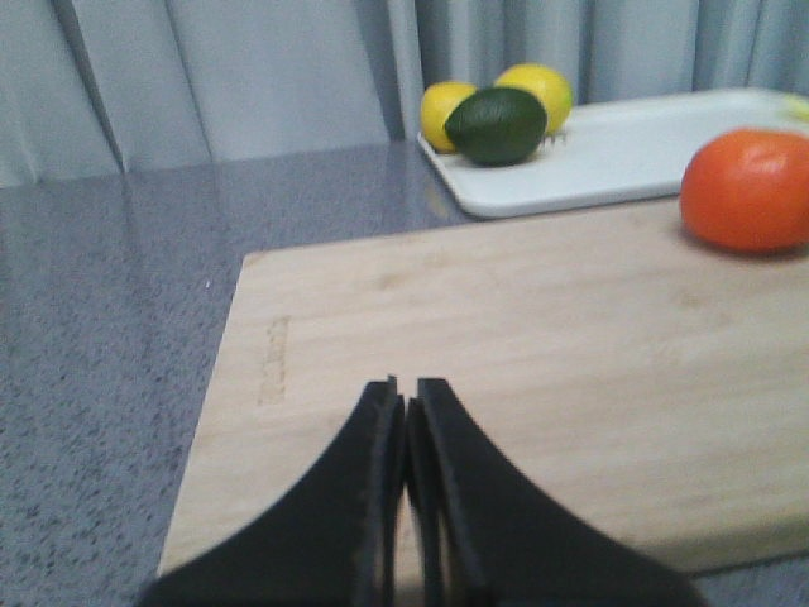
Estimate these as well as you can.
is the dark green lime near column 496, row 127 over 5 centimeters wide -> Yes.
For this photo, is the wooden cutting board near column 630, row 359 or the dark green lime near column 496, row 127 closer to the camera? -> The wooden cutting board.
